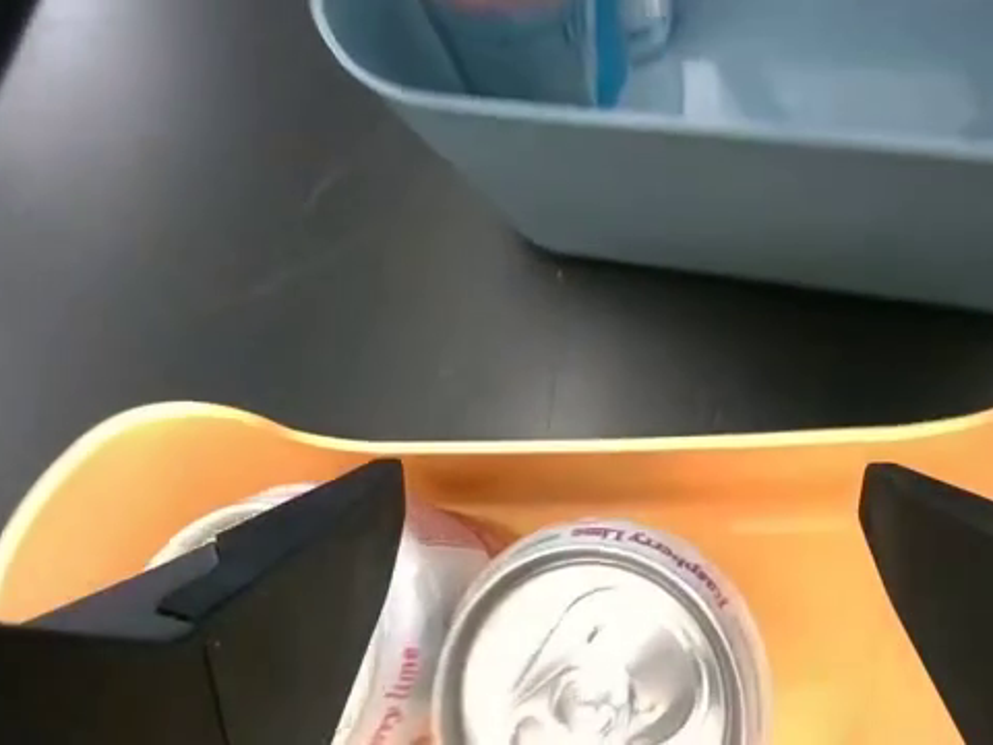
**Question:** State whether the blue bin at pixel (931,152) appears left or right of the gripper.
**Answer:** It's right for the blue bin at pixel (931,152).

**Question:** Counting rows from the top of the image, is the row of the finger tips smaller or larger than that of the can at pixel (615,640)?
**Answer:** The row number is smaller for the finger tips.

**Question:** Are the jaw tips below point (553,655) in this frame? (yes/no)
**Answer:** No.

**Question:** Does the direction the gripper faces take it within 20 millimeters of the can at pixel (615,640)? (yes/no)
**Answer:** No.

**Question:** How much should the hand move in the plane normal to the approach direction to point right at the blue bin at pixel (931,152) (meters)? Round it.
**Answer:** Move 0.06 meters to the right and 0.05 meters up.

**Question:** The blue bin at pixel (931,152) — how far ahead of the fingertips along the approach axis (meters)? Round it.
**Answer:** Approx. 0.04 meters.

